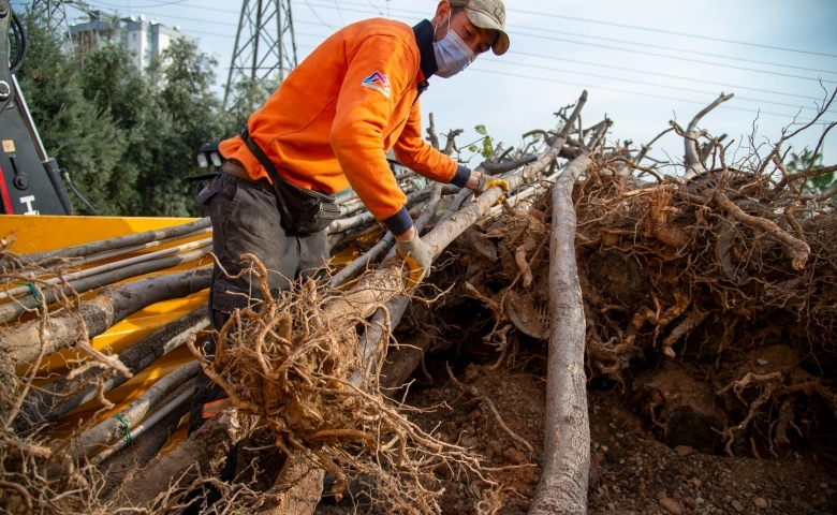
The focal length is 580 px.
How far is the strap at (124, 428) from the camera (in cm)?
212.5
